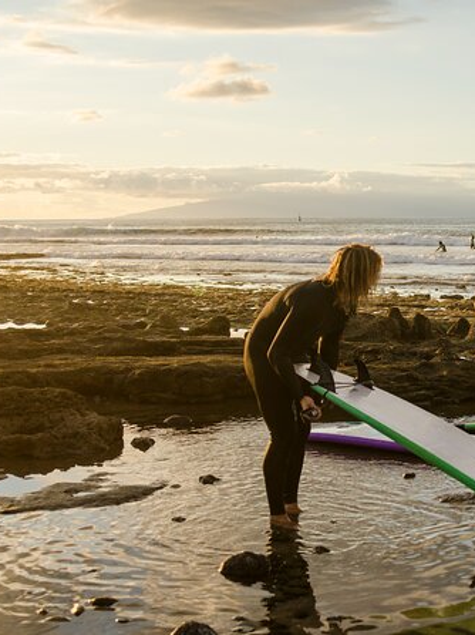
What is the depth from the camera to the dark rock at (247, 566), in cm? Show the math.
Opposite edges: (219, 568), (269, 568)
Actual size parallel to the image plane ≈ 28.4 cm
Size in the image = 269 - 219 = 50 px
Focal length ≈ 1000 px
Distance from the camera = focal length * actual size / size in the image = 1000 * 28.4 / 50 = 568.0 cm
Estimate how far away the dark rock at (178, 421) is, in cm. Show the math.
Opposite edges: (163, 420), (193, 423)
Actual size parallel to the image plane ≈ 31.3 cm
Size in the image = sqrt((193 - 163)^2 + (423 - 420)^2) = 30 px
Distance from the camera = focal length * actual size / size in the image = 1000 * 31.3 / 30 = 1043.3 cm
